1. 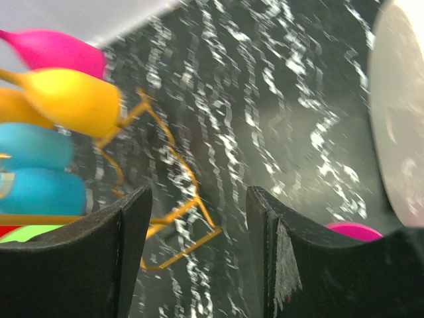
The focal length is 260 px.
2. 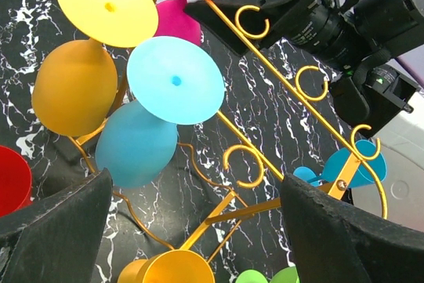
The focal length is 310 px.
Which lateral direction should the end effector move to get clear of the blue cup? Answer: Right.
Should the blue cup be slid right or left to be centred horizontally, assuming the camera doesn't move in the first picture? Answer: Right.
